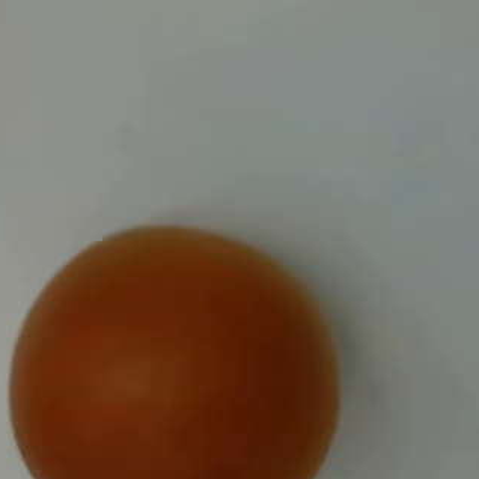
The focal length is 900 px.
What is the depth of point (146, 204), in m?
0.204
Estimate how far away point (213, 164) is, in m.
0.205
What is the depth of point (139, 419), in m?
0.150
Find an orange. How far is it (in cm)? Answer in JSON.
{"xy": [176, 366], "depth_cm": 15.1}
